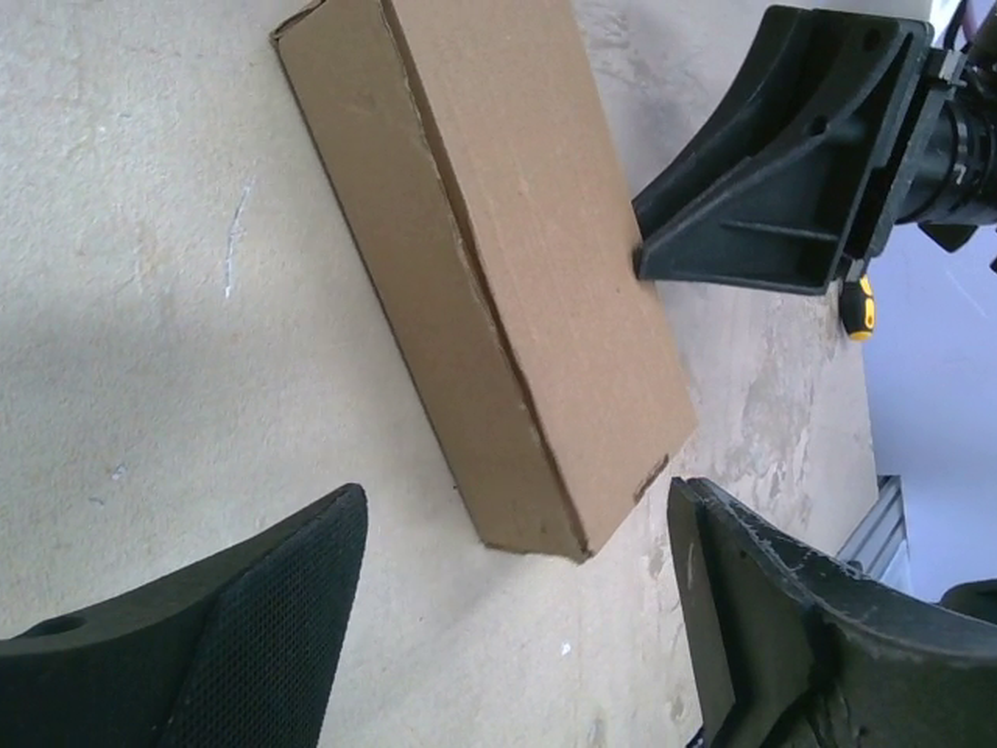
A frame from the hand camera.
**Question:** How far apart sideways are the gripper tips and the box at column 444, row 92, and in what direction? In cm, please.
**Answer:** left 2.4

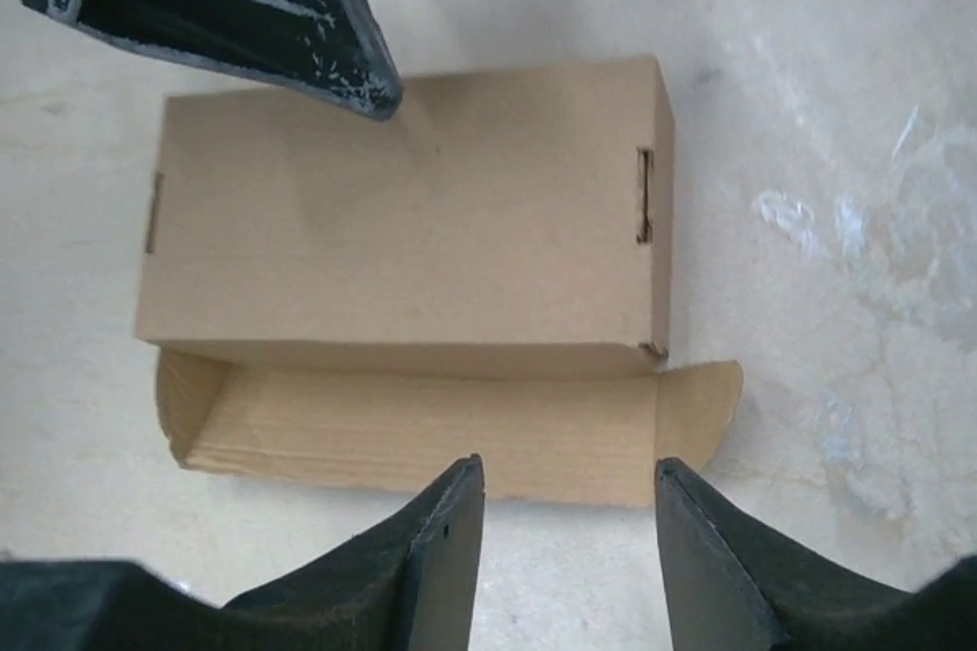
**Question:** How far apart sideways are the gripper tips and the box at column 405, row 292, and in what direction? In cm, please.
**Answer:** left 5.3

